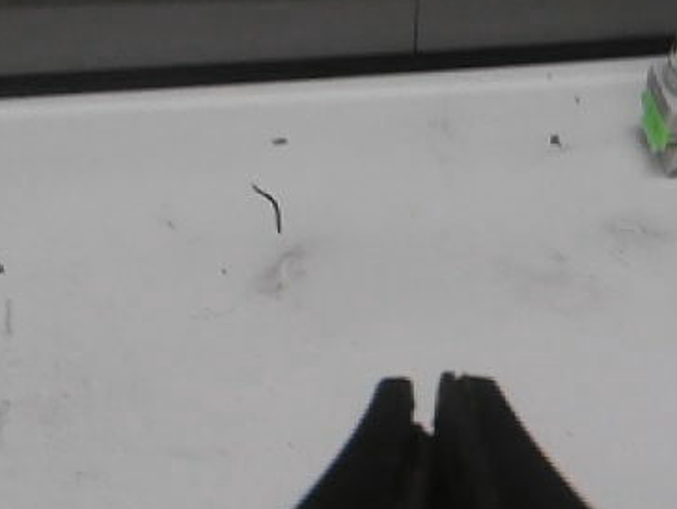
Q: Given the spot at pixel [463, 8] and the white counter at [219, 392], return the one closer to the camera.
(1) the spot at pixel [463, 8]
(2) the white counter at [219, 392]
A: 2
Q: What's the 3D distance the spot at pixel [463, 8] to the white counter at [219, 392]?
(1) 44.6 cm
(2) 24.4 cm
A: 2
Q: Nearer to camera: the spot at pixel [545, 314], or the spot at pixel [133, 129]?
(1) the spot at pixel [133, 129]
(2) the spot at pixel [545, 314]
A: 2
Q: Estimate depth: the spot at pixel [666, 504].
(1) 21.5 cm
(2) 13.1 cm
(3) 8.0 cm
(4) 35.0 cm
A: 4
